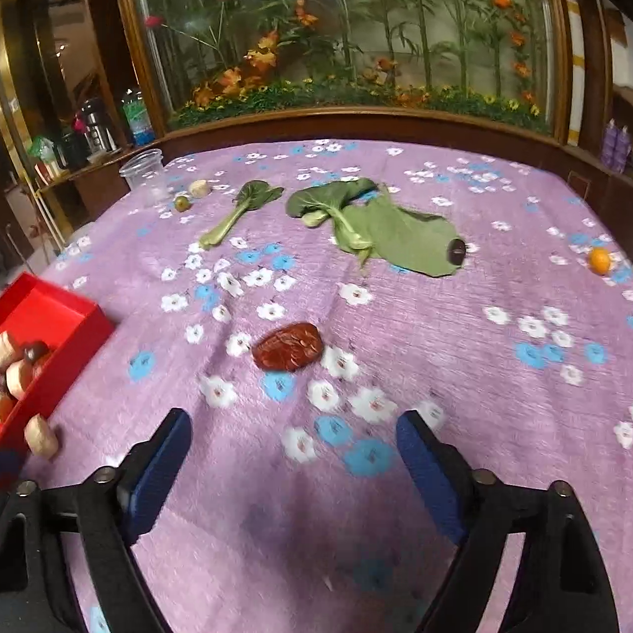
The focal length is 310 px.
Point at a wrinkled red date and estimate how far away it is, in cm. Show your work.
Pixel: (288, 346)
Opposite edges: (254, 362), (321, 336)
Apparent span = √((321 − 254)² + (362 − 336)²) = 72 px
Actual span ≈ 4.4 cm
Depth = focal length × actual span ÷ apparent span = 310 × 4.4 ÷ 72 = 18.9 cm
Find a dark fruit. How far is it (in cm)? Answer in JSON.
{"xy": [457, 250], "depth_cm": 23.7}
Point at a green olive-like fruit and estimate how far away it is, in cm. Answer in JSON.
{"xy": [181, 203], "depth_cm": 38.6}
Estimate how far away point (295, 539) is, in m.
0.127
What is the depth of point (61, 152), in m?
1.072
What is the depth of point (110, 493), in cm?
6.1
